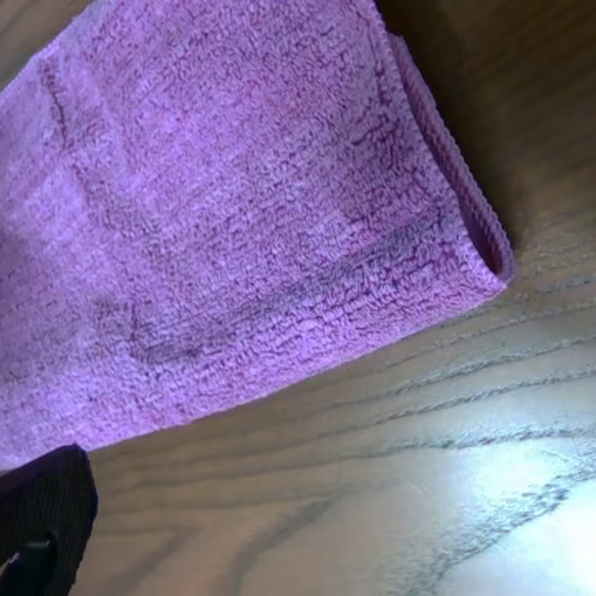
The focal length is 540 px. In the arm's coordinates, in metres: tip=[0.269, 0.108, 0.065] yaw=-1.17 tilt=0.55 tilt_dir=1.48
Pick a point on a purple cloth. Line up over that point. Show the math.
Purple cloth: pixel (199, 217)
Where the gripper would land: (471, 371)
Error right in the picture: about -0.093 m
Error up in the picture: about 0.045 m
Picture right, in the arm's axes = (cos(yaw), sin(yaw)) = (cos(-1.17), sin(-1.17)) = (0.390, -0.921)
Picture up, in the arm's axes = (-sin(yaw), cos(yaw)) = (0.921, 0.390)
Move = error right * picture right + error up * picture up = -0.093 * (0.390, -0.921) + 0.045 * (0.921, 0.390) = (0.005, 0.103) m
Target = tip + move = (0.269, 0.108) + (0.005, 0.103) = (0.274, 0.211) m
Distance to move = sqrt(0.005^2 + 0.103^2) = 0.103 m
Lined up before the move (within 0.02 m)? 0.103 >= 0.02, so no
